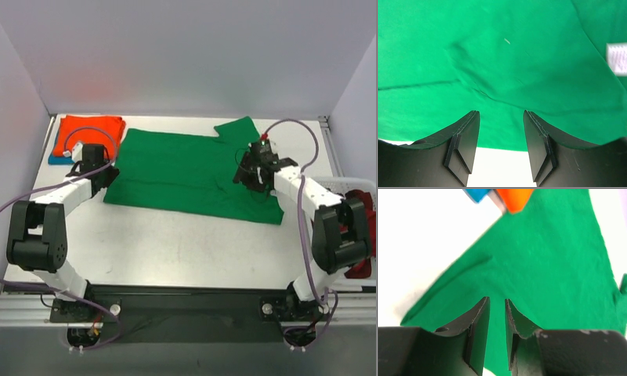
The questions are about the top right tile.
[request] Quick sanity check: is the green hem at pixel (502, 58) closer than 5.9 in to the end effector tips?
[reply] yes
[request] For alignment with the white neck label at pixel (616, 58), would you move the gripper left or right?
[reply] right
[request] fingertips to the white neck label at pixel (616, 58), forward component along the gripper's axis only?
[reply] 5.4 cm
